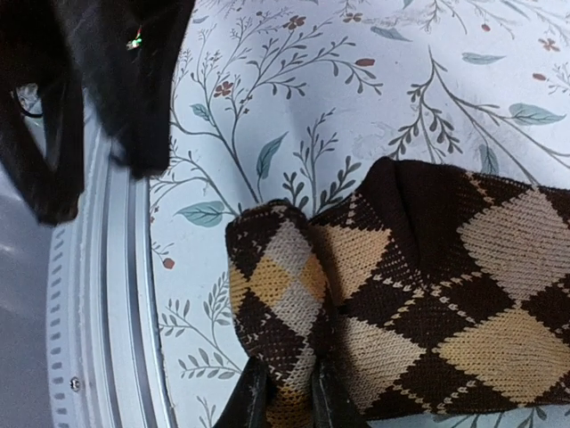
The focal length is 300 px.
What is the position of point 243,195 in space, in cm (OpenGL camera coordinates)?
(-2.1, 0.8, -14.9)

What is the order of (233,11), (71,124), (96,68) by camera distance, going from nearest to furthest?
(96,68), (71,124), (233,11)

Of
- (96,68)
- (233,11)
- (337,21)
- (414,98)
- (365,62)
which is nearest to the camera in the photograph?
(96,68)

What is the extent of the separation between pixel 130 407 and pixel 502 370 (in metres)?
0.17

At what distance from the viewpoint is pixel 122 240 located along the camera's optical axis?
0.570ft

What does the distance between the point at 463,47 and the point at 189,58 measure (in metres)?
0.22

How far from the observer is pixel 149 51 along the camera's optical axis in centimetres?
7.9

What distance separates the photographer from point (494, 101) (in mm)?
116

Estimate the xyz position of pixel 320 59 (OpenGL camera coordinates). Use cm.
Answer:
(2.1, 9.4, -17.1)

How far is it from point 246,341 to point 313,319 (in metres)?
0.02

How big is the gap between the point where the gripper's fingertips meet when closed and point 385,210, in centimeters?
6.1

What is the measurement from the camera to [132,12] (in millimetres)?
76

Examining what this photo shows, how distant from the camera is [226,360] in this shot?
0.388 feet

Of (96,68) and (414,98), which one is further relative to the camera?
(414,98)

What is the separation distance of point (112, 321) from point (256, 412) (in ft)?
0.43

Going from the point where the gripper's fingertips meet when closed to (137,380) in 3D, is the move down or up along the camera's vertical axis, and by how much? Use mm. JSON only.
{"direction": "down", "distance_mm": 36}

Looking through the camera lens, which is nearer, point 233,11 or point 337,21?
point 337,21

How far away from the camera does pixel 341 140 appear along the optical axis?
0.14 meters

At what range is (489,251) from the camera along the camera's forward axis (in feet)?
0.25

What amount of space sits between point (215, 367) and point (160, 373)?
0.112 ft

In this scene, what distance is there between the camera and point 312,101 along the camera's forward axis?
0.519 feet

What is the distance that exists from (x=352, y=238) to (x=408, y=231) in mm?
19

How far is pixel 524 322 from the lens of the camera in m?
0.06

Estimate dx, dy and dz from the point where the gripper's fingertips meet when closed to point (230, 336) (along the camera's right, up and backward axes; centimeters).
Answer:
(-2.6, -0.1, -2.9)

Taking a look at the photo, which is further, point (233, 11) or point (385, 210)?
point (233, 11)

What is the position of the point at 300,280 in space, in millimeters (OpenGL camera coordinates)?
(4, -20, -86)

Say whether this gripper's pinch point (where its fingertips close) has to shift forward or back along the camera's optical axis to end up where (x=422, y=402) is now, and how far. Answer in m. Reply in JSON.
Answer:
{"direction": "back", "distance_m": 0.022}
